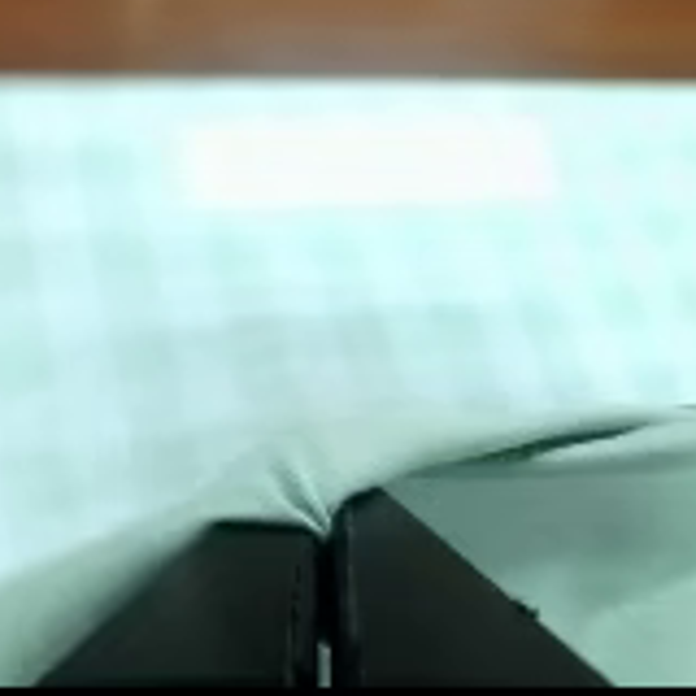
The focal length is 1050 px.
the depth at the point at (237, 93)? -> 0.754 m
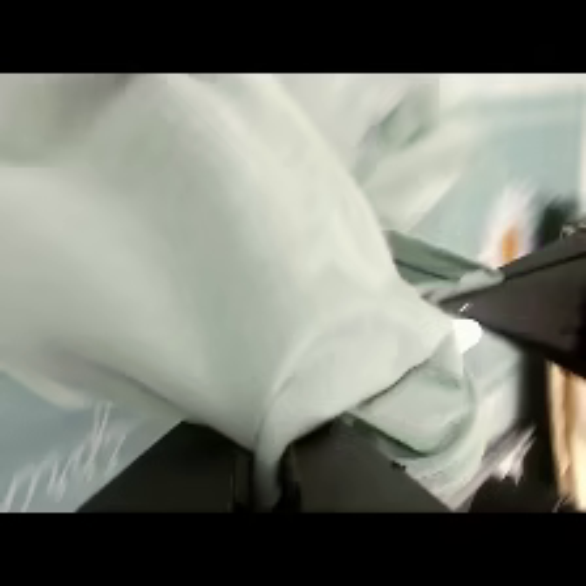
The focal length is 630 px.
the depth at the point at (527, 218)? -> 0.611 m
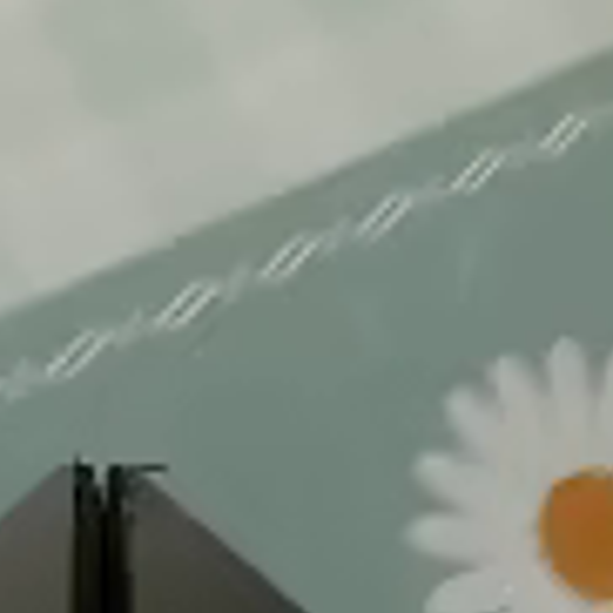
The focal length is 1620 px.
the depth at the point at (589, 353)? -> 0.475 m
